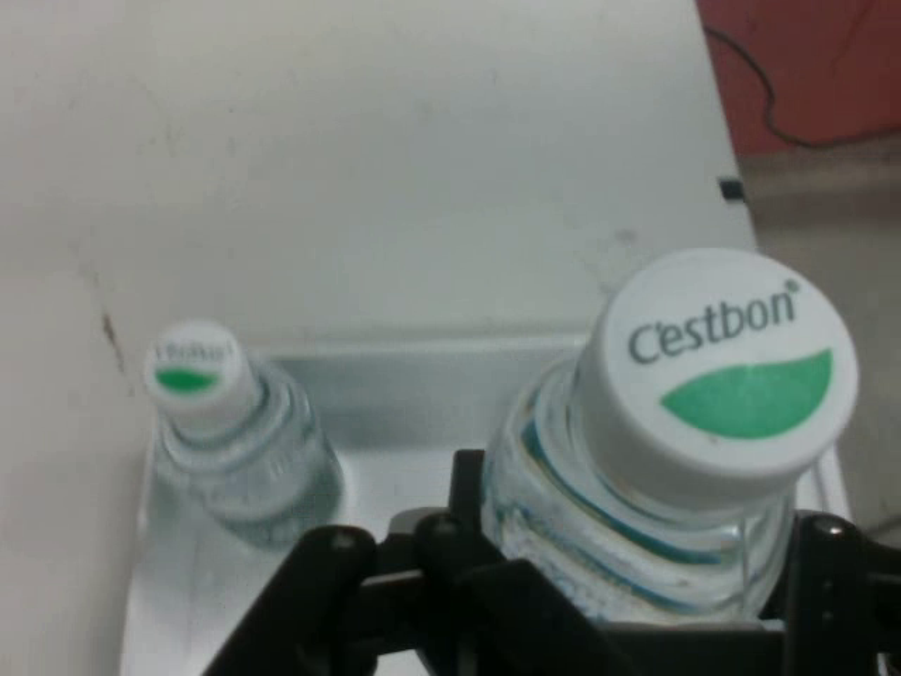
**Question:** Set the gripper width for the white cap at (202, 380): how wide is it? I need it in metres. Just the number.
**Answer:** 0.031

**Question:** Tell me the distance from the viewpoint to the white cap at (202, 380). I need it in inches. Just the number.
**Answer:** 10.5

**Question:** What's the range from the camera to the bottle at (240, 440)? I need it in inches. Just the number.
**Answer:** 11.6

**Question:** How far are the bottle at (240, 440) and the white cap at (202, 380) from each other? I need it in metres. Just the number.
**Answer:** 0.036

